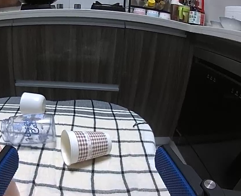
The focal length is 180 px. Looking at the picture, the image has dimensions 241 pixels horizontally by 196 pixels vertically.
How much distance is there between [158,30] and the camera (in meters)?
0.890

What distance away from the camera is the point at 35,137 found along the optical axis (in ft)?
1.123

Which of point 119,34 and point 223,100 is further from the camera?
point 119,34

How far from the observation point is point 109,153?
39.0cm

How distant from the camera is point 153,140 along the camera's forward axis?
0.466 meters

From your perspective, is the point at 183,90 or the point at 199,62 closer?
the point at 199,62

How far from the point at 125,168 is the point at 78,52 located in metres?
0.684

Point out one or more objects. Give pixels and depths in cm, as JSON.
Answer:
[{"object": "counter", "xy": [84, 15], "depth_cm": 78.3}]

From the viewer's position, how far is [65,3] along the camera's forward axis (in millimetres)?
1240

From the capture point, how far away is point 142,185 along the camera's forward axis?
1.023 ft

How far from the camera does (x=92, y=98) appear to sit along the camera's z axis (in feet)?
3.236

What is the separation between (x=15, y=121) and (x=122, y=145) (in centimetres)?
25.6

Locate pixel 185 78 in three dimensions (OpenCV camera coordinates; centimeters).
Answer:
(38.8, -11.2, 101.0)

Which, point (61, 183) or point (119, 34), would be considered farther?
point (119, 34)

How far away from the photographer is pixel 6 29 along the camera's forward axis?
747 mm

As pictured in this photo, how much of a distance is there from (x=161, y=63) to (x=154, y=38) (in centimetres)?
14.6

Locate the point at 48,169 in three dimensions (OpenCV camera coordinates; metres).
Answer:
(-0.138, 0.144, 0.312)

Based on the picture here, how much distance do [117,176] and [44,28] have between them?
78.5 centimetres
